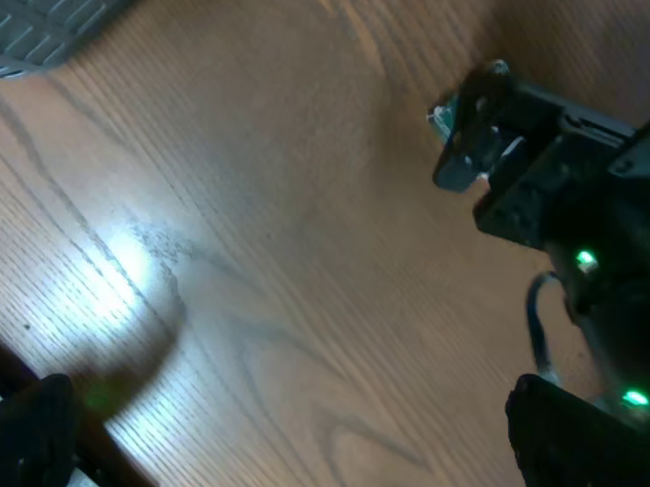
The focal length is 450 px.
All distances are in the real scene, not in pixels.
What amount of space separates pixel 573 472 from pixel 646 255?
139 mm

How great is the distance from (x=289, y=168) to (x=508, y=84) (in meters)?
0.177

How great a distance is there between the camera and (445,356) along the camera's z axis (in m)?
0.390

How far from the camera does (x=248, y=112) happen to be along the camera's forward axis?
1.118 feet

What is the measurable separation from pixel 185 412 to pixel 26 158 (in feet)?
0.793

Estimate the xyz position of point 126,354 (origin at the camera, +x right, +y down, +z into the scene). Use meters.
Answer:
(-0.166, 0.092, 0.358)

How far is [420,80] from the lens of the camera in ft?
1.156

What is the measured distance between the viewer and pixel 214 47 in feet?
1.085

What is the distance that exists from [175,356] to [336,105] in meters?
0.242

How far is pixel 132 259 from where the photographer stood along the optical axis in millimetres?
347

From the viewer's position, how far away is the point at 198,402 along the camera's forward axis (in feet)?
1.218

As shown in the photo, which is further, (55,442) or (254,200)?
(254,200)

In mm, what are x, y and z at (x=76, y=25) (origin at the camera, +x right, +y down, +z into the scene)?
(-161, -142, 275)

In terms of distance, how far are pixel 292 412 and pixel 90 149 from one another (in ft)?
0.890

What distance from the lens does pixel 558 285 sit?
39.2 cm

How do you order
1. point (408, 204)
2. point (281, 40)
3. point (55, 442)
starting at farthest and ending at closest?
point (408, 204) > point (281, 40) > point (55, 442)

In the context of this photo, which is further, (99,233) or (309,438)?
(309,438)

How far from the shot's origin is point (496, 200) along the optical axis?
22.6 centimetres

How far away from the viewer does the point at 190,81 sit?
1.091 ft

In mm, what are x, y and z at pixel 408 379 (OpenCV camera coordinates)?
(70, 116, 389)

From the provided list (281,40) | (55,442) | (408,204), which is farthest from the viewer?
(408,204)

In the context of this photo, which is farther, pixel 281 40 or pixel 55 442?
pixel 281 40

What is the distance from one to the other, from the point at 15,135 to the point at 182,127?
0.421 ft
